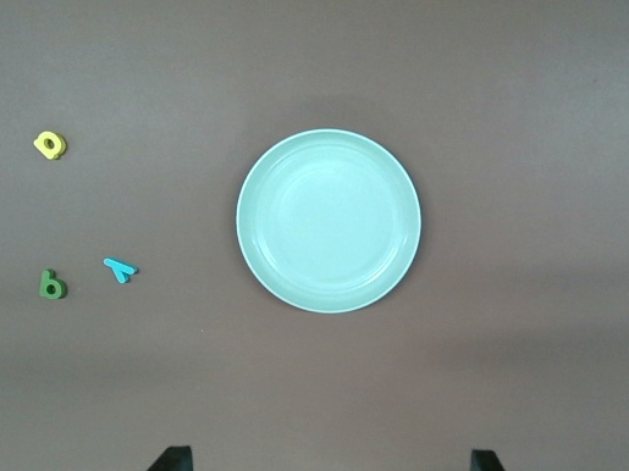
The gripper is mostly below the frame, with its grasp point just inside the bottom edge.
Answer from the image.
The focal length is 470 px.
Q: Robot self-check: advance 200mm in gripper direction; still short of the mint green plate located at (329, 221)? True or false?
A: true
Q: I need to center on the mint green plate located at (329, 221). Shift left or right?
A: left
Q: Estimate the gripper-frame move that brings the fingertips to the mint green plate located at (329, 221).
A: left 28mm, up 92mm, forward 380mm
